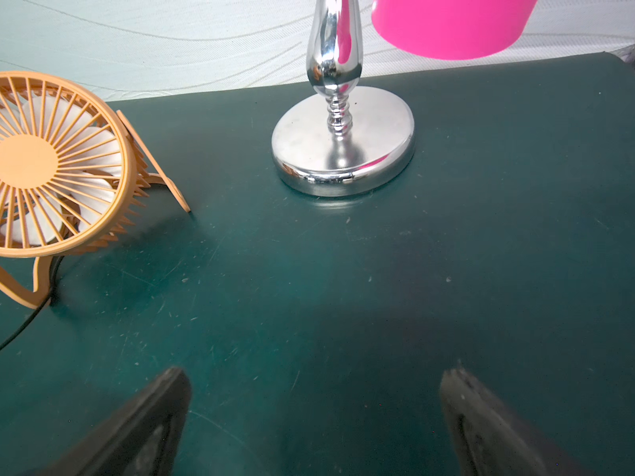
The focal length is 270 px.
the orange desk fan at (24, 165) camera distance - 8 inches.
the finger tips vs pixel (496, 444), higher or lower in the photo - Higher.
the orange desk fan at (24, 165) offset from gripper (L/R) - Left 8 inches.
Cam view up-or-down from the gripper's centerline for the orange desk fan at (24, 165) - Up.
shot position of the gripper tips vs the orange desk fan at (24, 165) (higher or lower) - Lower.
